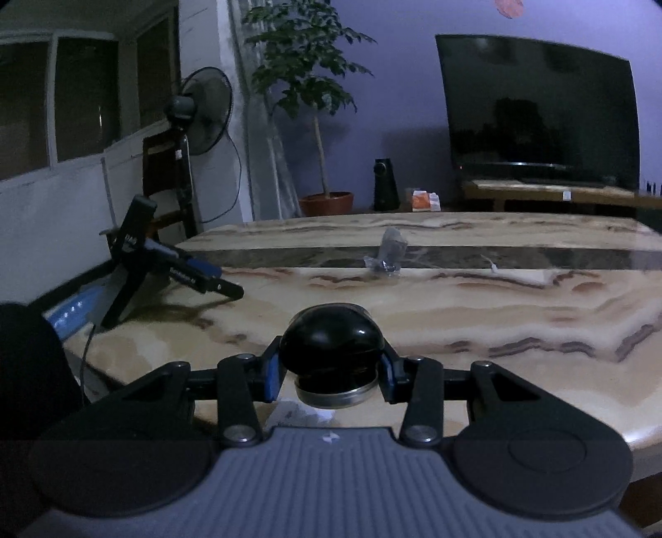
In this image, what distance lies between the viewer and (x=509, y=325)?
0.259 m

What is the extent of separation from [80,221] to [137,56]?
1.714 meters

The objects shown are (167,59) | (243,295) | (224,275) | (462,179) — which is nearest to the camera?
(243,295)

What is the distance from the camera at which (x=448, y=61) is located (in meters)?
1.069

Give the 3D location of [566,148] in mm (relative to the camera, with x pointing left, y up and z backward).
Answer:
(-1088, 561, -1047)

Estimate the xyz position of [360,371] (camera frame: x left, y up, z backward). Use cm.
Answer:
(-1.1, -3.9, -11.3)

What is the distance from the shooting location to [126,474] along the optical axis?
3.9 cm

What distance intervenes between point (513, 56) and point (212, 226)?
1.722 m

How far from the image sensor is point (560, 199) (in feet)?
3.351

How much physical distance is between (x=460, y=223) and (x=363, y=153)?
116.5 cm

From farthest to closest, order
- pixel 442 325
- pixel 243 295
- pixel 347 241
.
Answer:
pixel 347 241 > pixel 243 295 > pixel 442 325

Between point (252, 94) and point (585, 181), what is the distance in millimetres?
1711

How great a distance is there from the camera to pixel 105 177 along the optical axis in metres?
2.022

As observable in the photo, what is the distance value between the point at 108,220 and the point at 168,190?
1.004 m

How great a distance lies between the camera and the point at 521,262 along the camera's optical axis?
1.277ft

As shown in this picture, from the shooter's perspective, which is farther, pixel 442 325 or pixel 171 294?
pixel 171 294

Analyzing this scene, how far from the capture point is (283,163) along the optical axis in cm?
149.1

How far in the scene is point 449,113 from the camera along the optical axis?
3.848 feet

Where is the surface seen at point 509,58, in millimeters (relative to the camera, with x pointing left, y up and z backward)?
(-793, 945, -971)

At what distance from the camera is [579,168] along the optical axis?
1056 millimetres

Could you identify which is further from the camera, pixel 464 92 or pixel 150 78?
pixel 150 78

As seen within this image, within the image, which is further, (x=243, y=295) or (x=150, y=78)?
(x=150, y=78)

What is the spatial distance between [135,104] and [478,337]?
323.4 cm
